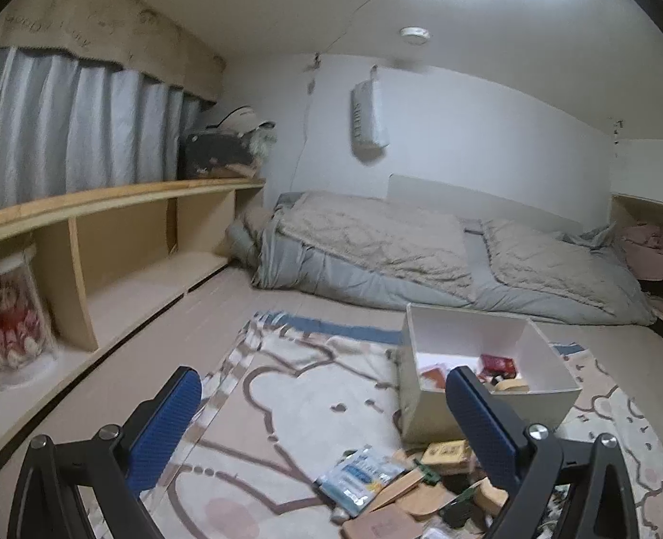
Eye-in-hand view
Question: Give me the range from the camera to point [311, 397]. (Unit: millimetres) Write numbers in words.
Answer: four hundred fifty-five millimetres

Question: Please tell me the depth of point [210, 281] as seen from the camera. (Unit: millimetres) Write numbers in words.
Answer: eight hundred seventy-five millimetres

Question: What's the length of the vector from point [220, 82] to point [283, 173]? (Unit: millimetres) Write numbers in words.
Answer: six hundred millimetres

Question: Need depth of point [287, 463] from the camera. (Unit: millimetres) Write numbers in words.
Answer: three hundred thirteen millimetres

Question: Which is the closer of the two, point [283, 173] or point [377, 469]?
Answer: point [377, 469]

